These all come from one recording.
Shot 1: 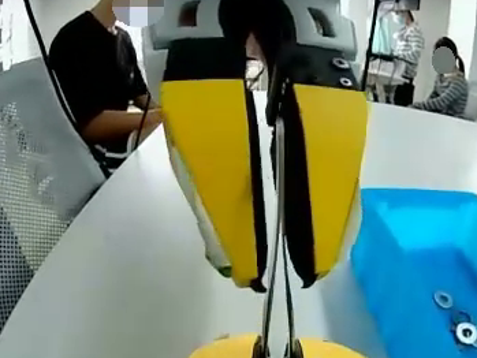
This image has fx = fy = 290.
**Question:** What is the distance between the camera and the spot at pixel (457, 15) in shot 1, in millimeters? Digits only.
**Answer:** 2815

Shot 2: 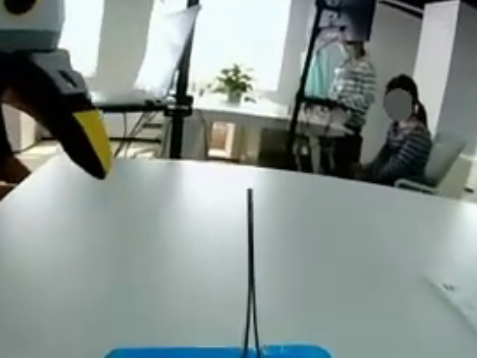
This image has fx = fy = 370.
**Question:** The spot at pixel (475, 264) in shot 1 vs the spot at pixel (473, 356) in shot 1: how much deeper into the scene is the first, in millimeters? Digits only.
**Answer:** 62

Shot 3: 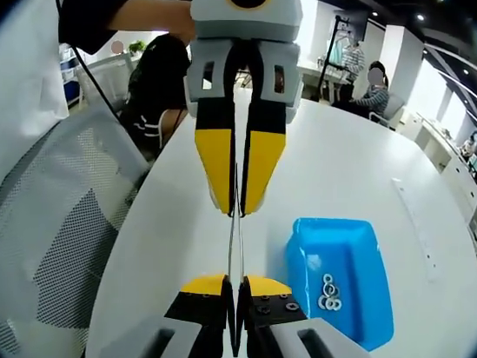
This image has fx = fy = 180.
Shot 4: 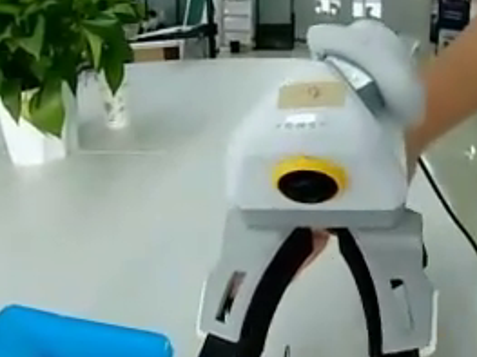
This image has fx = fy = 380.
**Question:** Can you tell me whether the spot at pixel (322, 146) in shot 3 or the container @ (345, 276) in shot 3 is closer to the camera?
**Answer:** container @ (345, 276) in shot 3

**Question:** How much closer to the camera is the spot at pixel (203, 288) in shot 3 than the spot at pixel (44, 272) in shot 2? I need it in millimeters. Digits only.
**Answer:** 234

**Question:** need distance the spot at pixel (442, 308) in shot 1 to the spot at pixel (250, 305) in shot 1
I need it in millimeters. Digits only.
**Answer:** 122

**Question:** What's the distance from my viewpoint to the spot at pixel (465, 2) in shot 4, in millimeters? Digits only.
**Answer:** 4690

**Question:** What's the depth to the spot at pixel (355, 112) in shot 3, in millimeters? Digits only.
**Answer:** 1683

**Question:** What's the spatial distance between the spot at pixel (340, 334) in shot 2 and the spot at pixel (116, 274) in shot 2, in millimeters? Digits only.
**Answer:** 211

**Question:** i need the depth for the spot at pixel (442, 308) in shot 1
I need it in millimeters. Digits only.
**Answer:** 133

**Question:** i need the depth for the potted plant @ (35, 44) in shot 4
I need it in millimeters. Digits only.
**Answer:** 404

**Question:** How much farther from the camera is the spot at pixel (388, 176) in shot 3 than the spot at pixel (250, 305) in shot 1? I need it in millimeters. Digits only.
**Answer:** 217

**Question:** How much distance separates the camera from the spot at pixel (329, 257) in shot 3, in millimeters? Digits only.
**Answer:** 214

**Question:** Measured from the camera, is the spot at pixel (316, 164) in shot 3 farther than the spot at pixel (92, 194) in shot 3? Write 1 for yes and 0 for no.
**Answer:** 1

